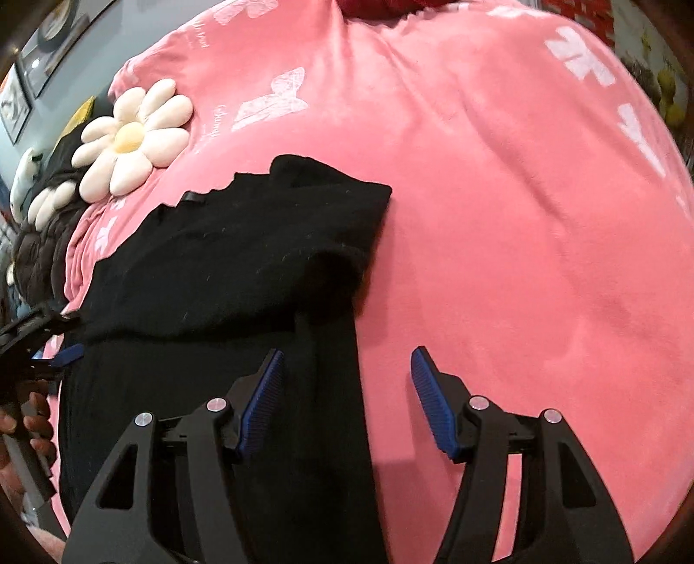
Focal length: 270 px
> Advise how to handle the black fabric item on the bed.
Pinch the edge and lift gently.
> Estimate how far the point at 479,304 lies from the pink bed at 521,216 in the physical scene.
approx 0.105 m
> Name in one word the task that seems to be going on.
Folding
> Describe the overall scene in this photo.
A black piece of clothing lies partly folded on a bed covered with a pink blanket that has white bow designs. A flower-shaped cushion with white petals and a yellow center sits near the top left, beside some dark items. Black gripper jaws with blue pads reach in from the bottom, and another gripper held by a hand shows at the left edge.
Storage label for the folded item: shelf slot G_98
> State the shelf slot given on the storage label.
The shelf slot is G_98.
